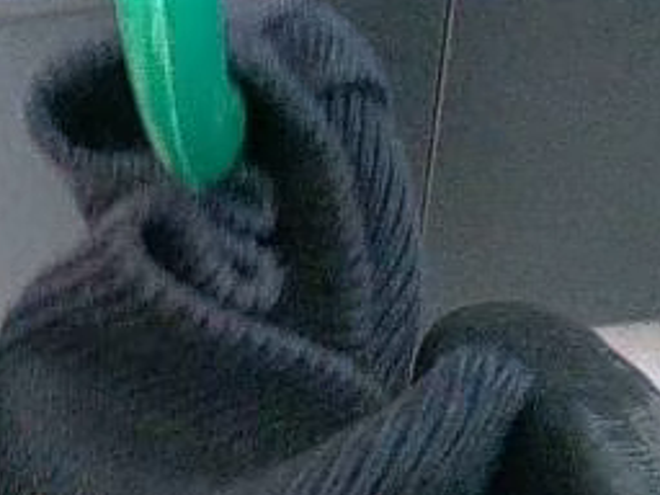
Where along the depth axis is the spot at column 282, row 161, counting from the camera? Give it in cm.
Approximately 8.0 centimeters.
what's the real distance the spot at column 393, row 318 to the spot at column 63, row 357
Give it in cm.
roughly 2.6 centimeters
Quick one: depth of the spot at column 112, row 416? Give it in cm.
Looks like 7.7 centimeters.
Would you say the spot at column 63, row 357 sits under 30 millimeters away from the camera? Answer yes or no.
no
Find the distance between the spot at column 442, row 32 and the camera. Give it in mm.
Somewhere near 612 millimeters.
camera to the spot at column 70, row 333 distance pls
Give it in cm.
The spot at column 70, row 333 sits about 7.9 centimeters away.
